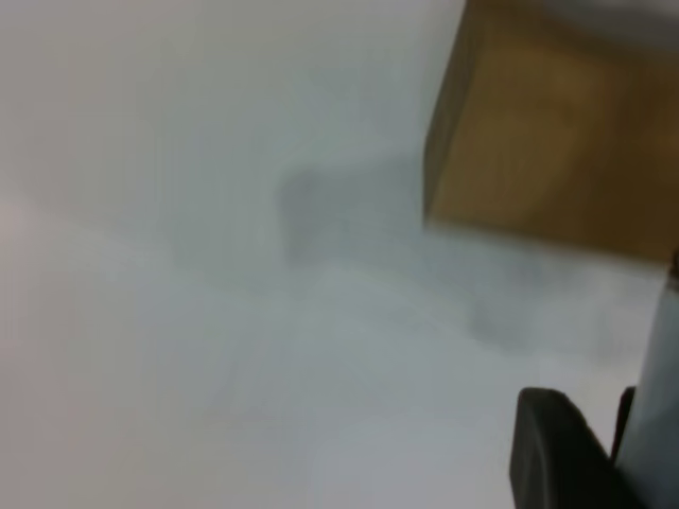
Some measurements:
What depth would a depth sensor at the camera report for the point at 253,407? Roughly is fine.
19 centimetres
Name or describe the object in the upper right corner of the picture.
A brown, box-like object
Estimate depth: the point seen at 658,414. Roughly is fine.
11 centimetres
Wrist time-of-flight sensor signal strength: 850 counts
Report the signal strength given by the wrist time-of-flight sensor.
850 counts
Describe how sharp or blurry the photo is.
Blurry and out of focus
The point at 265,334 — depth? Roughly is fine.
18 centimetres
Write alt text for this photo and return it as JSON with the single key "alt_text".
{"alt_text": "Blurry view of a brown box-like object on a pale surface, with dark gripper parts at the lower right"}
